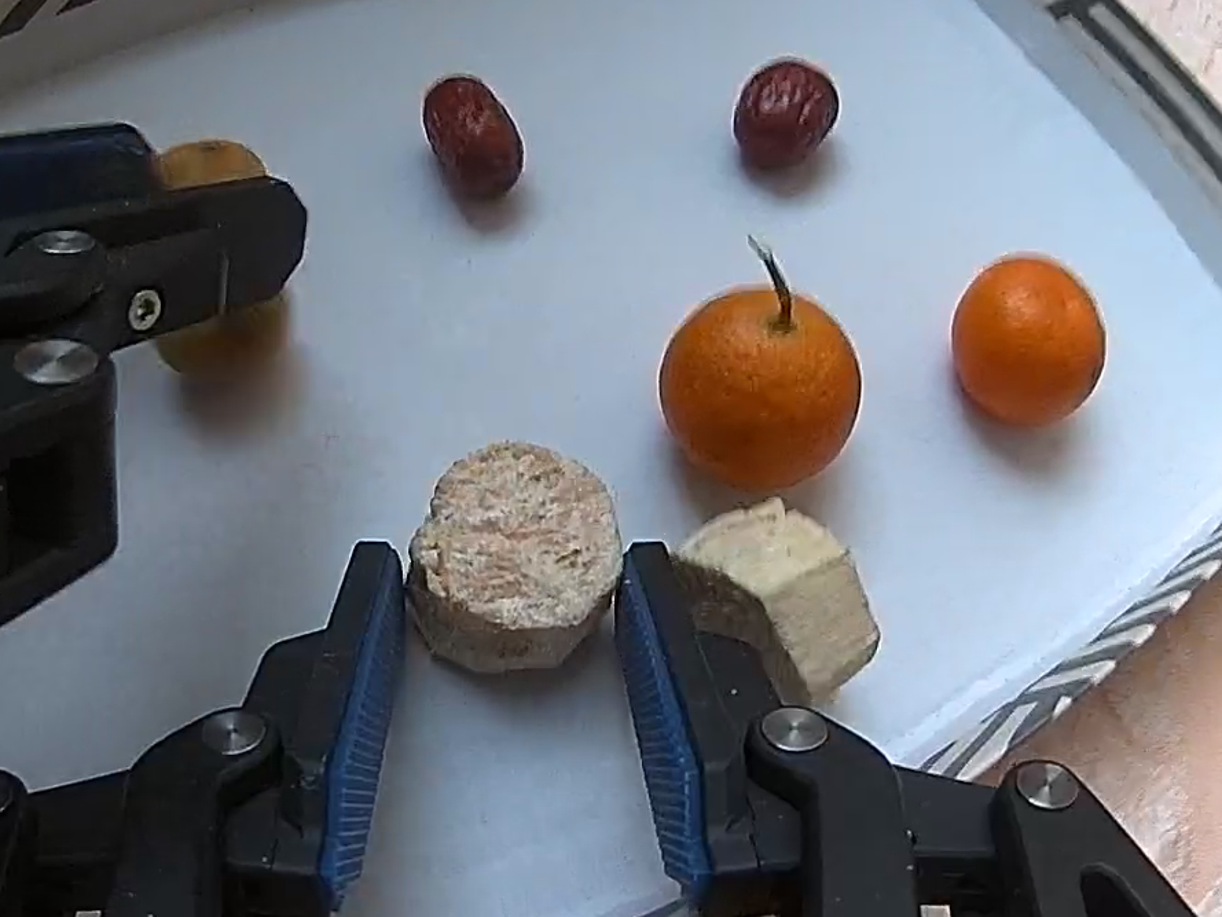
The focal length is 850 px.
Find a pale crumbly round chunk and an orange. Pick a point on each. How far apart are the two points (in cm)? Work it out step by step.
Pale crumbly round chunk: pixel (514, 549), depth ≈ 11.5 cm
Orange: pixel (759, 381), depth ≈ 11.8 cm
Difference in the image plane ≈ 4.2 cm
Depth difference = 11.8 - 11.5 = 0.3 cm
Straight-line distance = √(difference in the image plane² + depth difference²) = √(4.2² + 0.3²) = 4.2 cm
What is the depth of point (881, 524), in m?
0.135
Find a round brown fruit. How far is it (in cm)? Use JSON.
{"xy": [239, 338], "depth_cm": 14.2}
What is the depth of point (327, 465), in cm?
14.2
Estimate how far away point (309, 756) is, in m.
0.075
